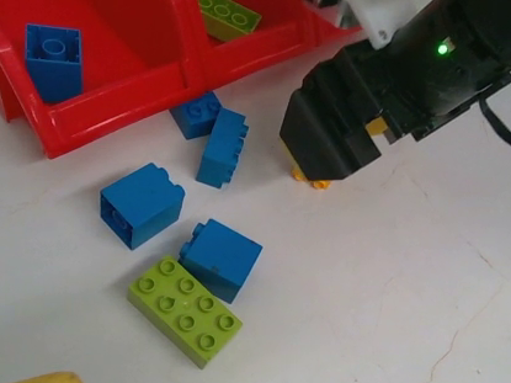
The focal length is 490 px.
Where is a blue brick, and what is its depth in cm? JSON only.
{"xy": [140, 205], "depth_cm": 28.9}
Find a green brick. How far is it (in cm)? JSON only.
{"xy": [168, 296], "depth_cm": 27.7}
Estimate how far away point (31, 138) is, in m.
0.32
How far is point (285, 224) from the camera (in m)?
0.36
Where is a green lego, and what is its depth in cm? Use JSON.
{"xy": [228, 20], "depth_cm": 41.5}
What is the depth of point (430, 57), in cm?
25.0
